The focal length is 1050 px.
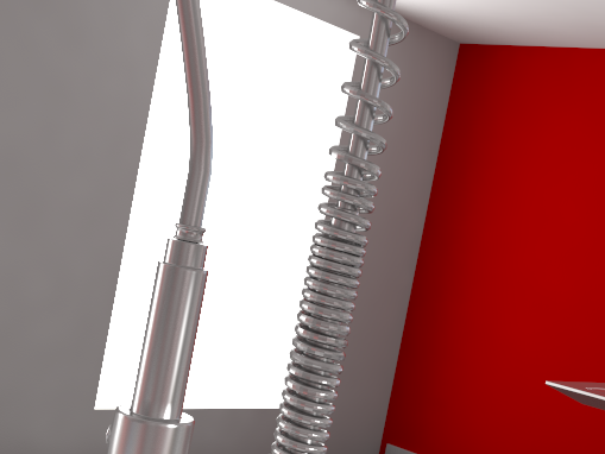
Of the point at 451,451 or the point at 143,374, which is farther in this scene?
the point at 451,451

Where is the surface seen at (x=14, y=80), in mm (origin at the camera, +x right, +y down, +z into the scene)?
(-1173, -597, 4417)

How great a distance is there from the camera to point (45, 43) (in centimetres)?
449

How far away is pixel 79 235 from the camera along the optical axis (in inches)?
186

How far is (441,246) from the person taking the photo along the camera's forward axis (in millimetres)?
6392

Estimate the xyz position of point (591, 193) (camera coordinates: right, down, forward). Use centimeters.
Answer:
(159, -19, 575)

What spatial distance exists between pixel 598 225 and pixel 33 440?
3124mm

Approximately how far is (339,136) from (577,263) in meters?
1.49

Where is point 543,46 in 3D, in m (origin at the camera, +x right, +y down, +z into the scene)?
(1.39, -1.04, 6.08)

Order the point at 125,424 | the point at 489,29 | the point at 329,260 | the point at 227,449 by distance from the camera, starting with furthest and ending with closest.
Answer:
the point at 489,29 → the point at 227,449 → the point at 329,260 → the point at 125,424

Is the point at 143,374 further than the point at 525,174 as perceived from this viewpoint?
No

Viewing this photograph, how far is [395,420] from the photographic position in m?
6.46

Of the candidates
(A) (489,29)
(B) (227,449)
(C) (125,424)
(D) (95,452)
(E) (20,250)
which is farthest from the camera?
(A) (489,29)

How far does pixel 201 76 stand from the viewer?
0.54m

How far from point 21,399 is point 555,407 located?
2.84 metres

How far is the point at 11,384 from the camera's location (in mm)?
4592

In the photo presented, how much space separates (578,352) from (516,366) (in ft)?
1.31

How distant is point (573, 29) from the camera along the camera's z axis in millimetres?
5511

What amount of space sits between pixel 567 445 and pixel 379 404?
127 cm

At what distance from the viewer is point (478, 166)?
20.6 ft

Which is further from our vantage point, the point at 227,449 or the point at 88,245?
the point at 227,449

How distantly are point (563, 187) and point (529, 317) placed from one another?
762 mm

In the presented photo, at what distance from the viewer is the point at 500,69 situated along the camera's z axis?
626cm
